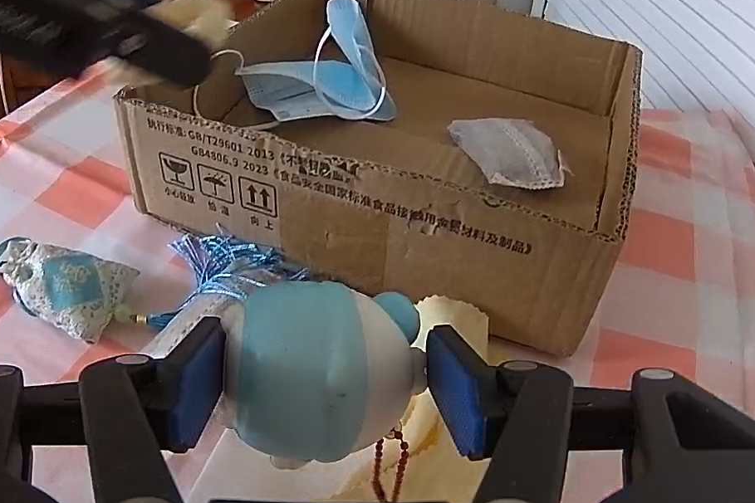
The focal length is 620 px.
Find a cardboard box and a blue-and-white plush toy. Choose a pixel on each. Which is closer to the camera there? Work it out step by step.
Cardboard box: at (375, 204), depth ~ 26.2 cm
Blue-and-white plush toy: at (324, 369), depth ~ 12.1 cm
Comparison: 12.1 < 26.2
Closer: blue-and-white plush toy
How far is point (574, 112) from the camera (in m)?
0.438
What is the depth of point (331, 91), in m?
0.389
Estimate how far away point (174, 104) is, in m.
0.341
